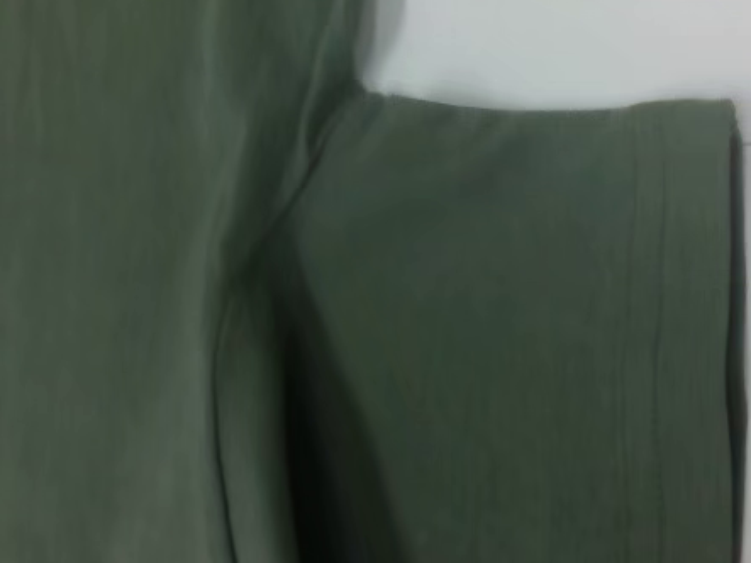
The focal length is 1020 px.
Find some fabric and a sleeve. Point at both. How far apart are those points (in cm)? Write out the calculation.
Fabric: pixel (219, 387), depth ≈ 23.9 cm
Sleeve: pixel (506, 282), depth ≈ 22.4 cm
Gap across the image ≈ 6.8 cm
Depth gap = 23.9 - 22.4 = 1.5 cm
Straight-line distance = sqrt(gap across the image^2 + depth gap^2) = sqrt(6.8^2 + 1.5^2) = 7.0 cm
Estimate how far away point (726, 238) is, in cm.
19.8
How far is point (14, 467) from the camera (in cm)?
29.6
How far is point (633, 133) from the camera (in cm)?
21.4
